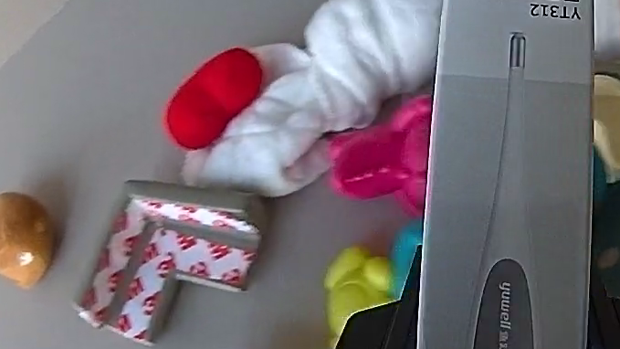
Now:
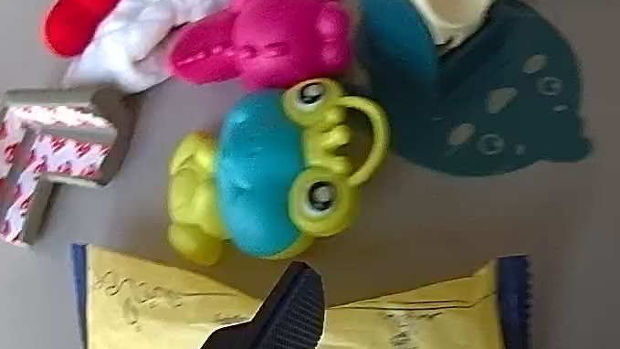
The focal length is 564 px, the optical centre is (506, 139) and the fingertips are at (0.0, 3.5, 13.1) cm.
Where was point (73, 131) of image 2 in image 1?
[206, 230]
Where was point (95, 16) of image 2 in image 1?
[227, 112]
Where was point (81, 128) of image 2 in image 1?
[217, 229]
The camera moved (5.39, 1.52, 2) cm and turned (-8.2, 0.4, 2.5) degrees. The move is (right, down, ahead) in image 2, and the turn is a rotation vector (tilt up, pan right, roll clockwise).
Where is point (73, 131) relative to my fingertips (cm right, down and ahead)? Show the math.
In image 1: (206, 230)
Lens distortion: too large to triangulate
Estimated depth ≈ 17.0 cm
Right of the camera ≈ -16.7 cm
Down from the camera ≈ -0.3 cm
From the fingertips = (right, down, depth) − fingertips = (-16.7, -0.3, 17.0) − (0.0, 3.5, 13.1) = (-16.7, -3.8, 3.9) cm
If I closed now, would that point be between the fingertips? no
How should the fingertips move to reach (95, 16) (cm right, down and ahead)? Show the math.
In image 1: (227, 112)
Lens distortion: too large to triangulate
Estimated depth ≈ 17.9 cm
Right of the camera ≈ -16.6 cm
Down from the camera ≈ -4.9 cm
From the fingertips = (right, down, depth) − fingertips = (-16.6, -4.9, 17.9) − (0.0, 3.5, 13.1) = (-16.6, -8.4, 4.8) cm
If I closed now, would that point be between the fingertips? no
